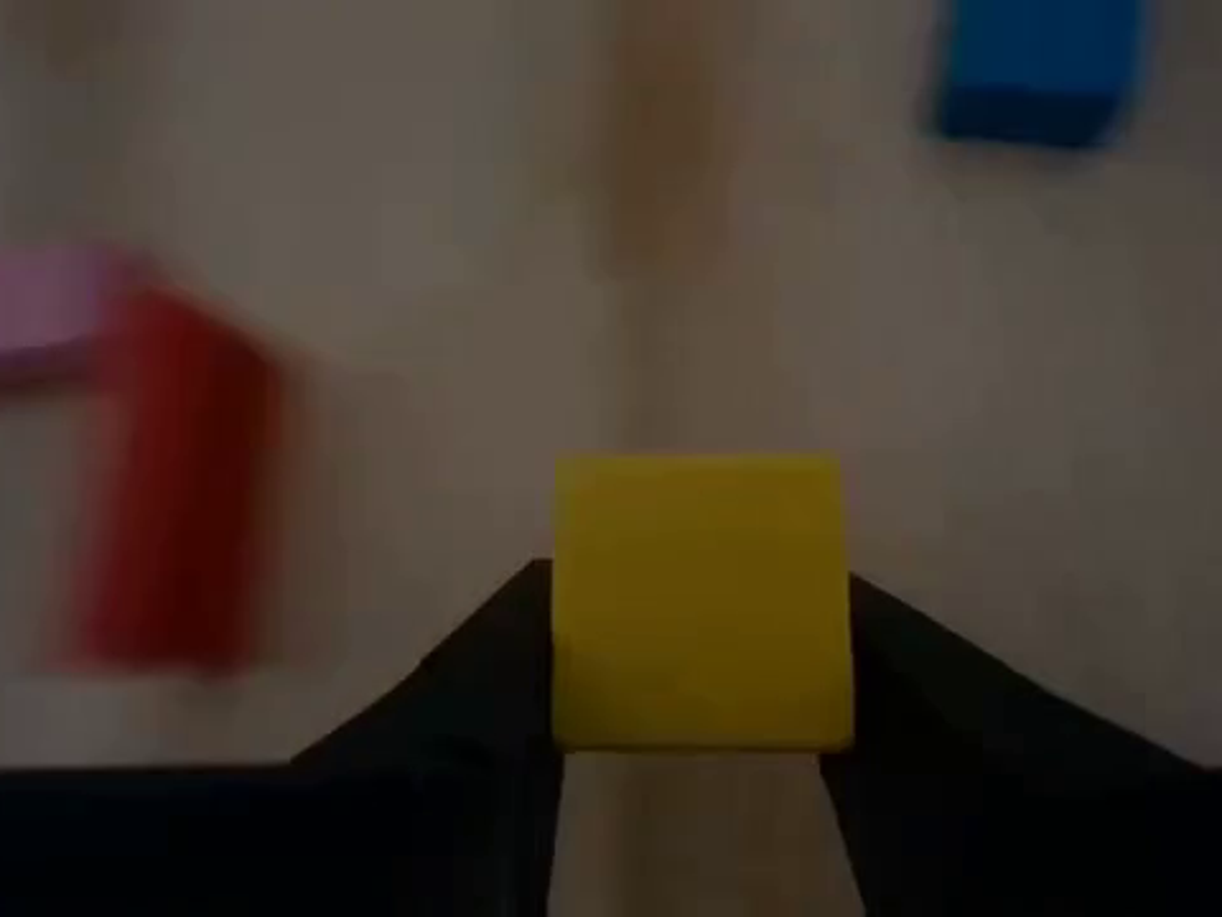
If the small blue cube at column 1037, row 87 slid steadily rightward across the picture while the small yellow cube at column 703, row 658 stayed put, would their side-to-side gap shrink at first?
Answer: no
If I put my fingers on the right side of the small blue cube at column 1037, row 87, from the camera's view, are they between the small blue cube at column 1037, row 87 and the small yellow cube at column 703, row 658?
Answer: no
